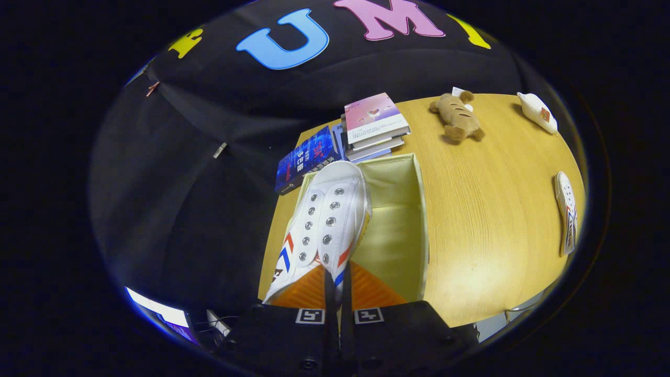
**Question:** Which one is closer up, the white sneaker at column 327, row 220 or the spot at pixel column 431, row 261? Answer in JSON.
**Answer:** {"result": "white sneaker at column 327, row 220"}

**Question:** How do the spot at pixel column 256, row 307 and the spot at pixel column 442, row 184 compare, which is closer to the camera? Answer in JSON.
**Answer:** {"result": "spot at pixel column 256, row 307"}

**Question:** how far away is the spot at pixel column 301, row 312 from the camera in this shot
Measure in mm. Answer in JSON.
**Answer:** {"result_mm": 66}

